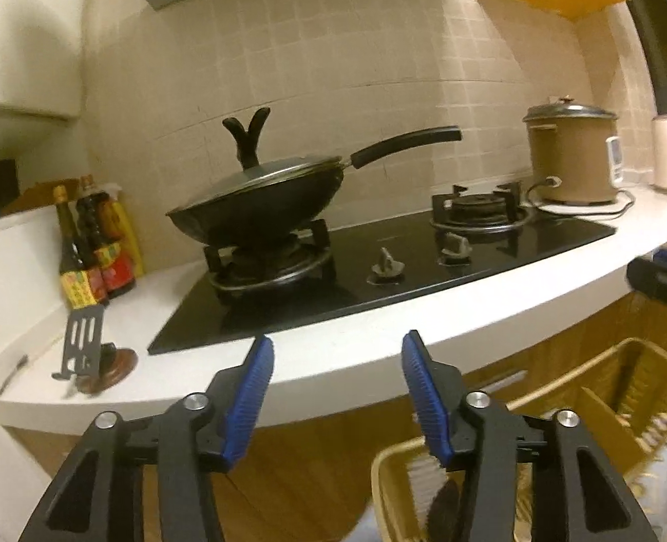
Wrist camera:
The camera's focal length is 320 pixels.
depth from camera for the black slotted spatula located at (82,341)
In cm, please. 26.4 cm
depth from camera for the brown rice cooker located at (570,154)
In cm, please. 53.8 cm
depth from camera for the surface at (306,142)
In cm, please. 75.5 cm
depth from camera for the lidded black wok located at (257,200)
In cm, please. 40.1 cm
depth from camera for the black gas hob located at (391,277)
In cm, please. 39.9 cm
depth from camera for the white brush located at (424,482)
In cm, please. 13.9 cm
